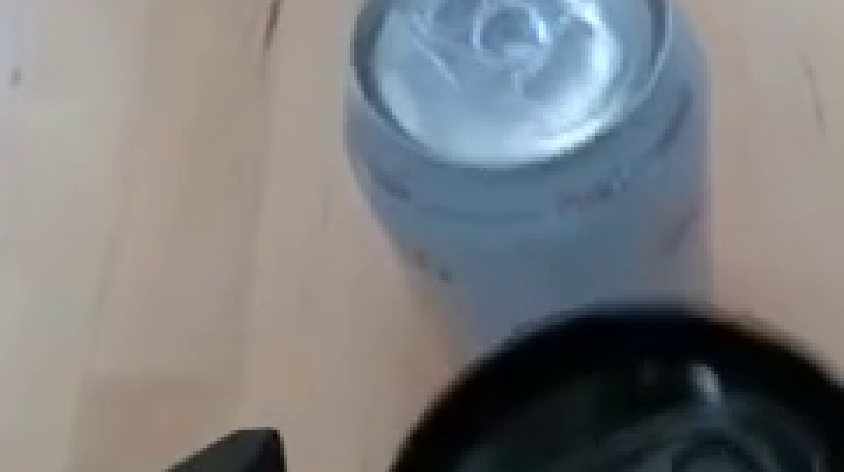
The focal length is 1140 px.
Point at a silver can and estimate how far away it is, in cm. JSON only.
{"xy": [527, 106], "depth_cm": 17.7}
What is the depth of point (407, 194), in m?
0.19
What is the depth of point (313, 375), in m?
0.30
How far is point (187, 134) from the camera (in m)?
0.35
